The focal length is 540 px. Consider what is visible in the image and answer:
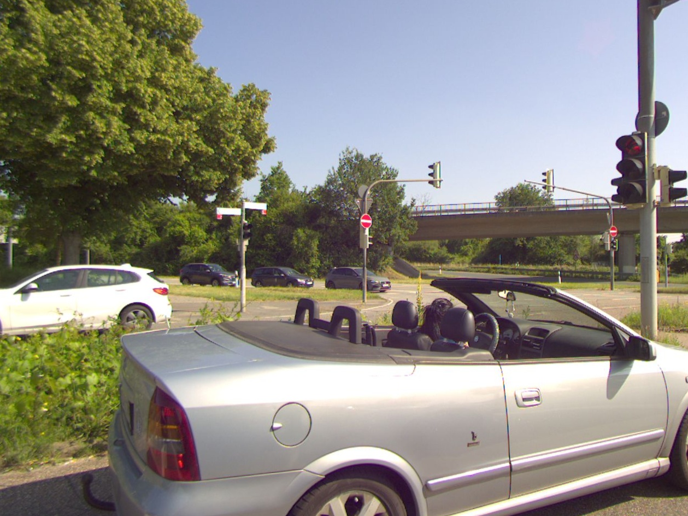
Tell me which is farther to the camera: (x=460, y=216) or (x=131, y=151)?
(x=460, y=216)

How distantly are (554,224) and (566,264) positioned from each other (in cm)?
2022

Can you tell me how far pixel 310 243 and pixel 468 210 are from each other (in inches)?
668

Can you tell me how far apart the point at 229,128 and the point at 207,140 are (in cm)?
104

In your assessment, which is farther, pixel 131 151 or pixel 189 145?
pixel 189 145

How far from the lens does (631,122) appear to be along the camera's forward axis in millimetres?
8904

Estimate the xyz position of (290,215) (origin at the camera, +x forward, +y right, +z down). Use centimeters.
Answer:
(5040, -486, -383)

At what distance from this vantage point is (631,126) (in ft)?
29.1

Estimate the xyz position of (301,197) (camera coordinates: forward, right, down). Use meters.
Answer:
(54.30, -4.18, -5.89)

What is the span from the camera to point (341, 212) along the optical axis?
169 ft

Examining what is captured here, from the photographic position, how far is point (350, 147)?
1948 inches

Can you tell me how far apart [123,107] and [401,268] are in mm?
42954

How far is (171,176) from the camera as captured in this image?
923 inches

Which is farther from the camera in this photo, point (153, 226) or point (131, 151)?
point (153, 226)

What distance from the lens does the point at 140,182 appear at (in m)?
22.6

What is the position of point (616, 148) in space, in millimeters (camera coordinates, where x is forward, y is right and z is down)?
(8589, 4505, -1739)

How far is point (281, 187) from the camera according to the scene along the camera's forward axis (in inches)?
2026

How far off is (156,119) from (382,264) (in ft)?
117

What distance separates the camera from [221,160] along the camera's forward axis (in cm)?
2125

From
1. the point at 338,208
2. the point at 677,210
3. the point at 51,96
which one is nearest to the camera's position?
the point at 51,96

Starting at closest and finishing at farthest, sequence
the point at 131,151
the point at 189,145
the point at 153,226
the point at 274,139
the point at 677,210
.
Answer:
the point at 131,151
the point at 189,145
the point at 274,139
the point at 677,210
the point at 153,226

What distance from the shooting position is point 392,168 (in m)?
51.1

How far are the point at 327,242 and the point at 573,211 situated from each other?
25.1 metres
